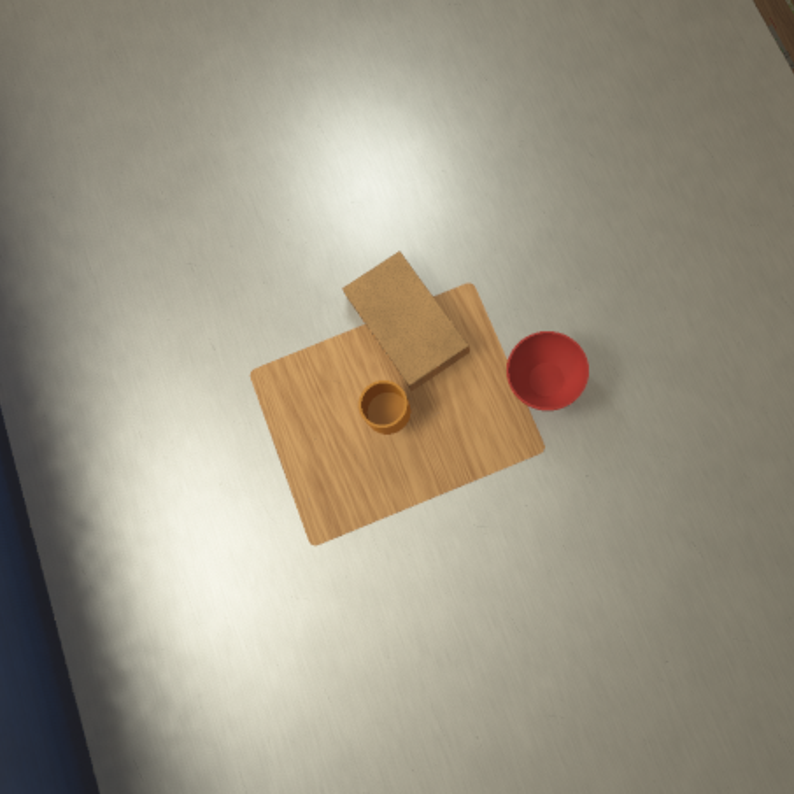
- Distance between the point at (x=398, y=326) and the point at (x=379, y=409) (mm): 110
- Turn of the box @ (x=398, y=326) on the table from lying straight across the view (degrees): 57
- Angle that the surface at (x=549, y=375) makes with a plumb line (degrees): 90
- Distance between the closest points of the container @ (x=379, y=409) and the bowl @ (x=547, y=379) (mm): 128
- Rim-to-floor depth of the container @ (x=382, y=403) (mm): 41
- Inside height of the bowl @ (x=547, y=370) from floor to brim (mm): 42
